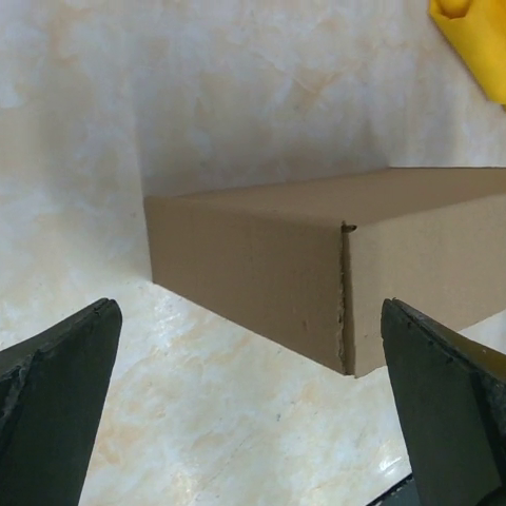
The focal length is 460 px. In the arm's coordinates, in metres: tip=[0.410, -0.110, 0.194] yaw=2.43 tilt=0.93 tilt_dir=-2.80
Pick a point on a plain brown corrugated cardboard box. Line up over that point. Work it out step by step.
Plain brown corrugated cardboard box: pixel (289, 255)
Where the gripper would land: (97, 260)
Error right in the image ~ 0.039 m
Error up in the image ~ 0.014 m
Image right, in the arm's axes = (cos(yaw), sin(yaw)) = (cos(2.43), sin(2.43)) = (-0.757, 0.653)
Image up, in the arm's axes = (-sin(yaw), cos(yaw)) = (-0.653, -0.757)
Move = error right * image right + error up * image up = 0.039 * (-0.757, 0.653) + 0.014 * (-0.653, -0.757) = (-0.039, 0.015) m
Target = tip + move = (0.410, -0.110) + (-0.039, 0.015) = (0.371, -0.095) m
Length of the move = sqrt((-0.039)**2 + 0.015**2) = 0.042 m
Lined up before the move (within 0.02 m)? 0.042 >= 0.02, so no
